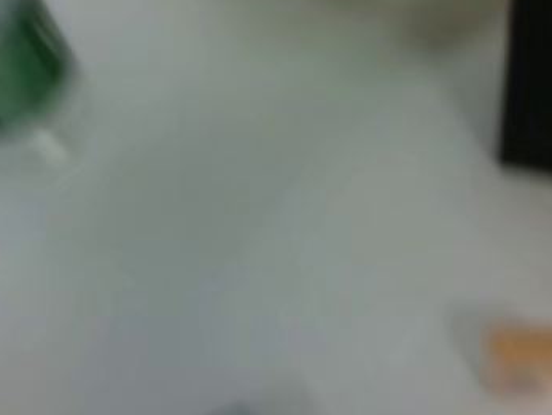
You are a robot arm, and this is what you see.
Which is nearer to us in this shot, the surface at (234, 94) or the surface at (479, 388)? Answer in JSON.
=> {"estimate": "surface at (479, 388)"}
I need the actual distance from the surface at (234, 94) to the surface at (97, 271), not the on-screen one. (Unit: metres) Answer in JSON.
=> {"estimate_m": 0.089}
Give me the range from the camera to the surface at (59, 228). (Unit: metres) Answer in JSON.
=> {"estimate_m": 0.361}
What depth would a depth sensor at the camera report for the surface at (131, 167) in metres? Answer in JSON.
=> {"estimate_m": 0.370}
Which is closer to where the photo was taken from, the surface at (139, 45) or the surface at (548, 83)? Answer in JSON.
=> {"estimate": "surface at (548, 83)"}
